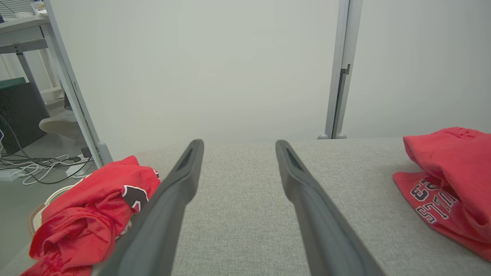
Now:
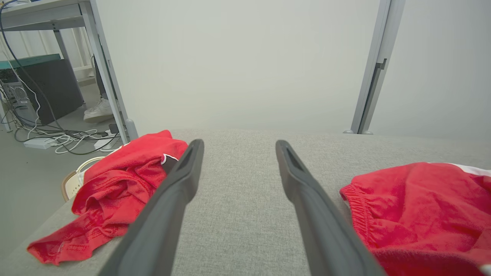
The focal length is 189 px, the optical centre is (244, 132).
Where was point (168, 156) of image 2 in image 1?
[129, 187]
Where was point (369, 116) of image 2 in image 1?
[340, 119]
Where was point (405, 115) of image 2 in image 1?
[373, 115]
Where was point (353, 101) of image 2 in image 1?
[324, 106]
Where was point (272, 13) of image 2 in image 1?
[238, 27]
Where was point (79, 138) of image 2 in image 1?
[50, 166]
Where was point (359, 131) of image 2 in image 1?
[332, 134]
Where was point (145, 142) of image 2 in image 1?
[107, 172]
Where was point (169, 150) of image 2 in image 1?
[132, 180]
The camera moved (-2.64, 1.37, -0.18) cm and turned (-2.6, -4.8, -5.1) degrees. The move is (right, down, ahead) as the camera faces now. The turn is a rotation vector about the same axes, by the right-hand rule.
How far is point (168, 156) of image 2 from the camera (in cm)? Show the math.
In image 1: (129, 187)
Lens distortion: small
Corrected for the turn = (129, 187) rotated by (2.6, 4.8, 5.1) degrees = (147, 166)
Shift in x = 147 − 168 = -21 px
Pixels from centre = 147 − 244 = -97 px
Depth = (focal length × move right − pixels from centre × move ahead) ÷ shift = (189 × (-2.64) − (-97) × (-0.18)) ÷ (-21) = (-498.96 − 17.46) ÷ (-21) = -516.42 ÷ (-21) = 24.6 cm
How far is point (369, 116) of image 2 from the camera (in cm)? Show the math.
In image 1: (340, 119)
Lens distortion: small
Corrected for the turn = (340, 119) rotated by (2.6, 4.8, 5.1) degrees = (362, 119)
Shift in x = 362 − 369 = -7 px, too small to triangulate
Depth ≈ 68.1 cm
